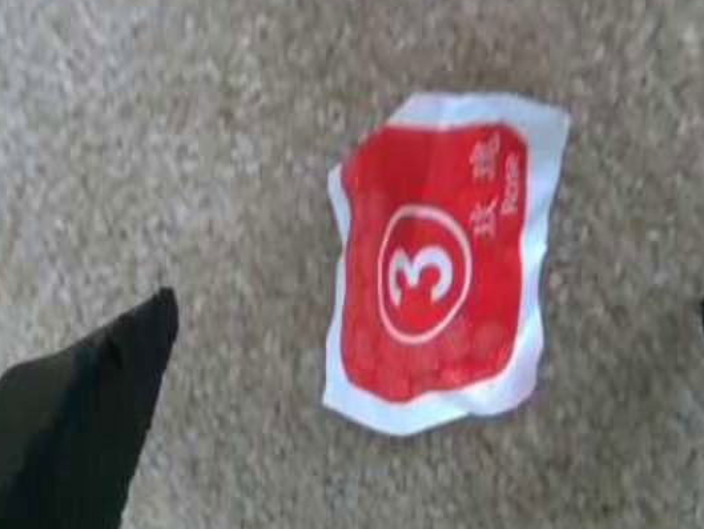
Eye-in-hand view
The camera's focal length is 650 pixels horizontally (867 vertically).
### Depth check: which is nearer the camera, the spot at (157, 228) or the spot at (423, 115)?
the spot at (423, 115)

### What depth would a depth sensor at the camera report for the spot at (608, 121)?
125 millimeters

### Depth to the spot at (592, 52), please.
125 millimeters

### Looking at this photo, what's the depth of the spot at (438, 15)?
131 millimeters

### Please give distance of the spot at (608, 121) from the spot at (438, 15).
37 millimeters

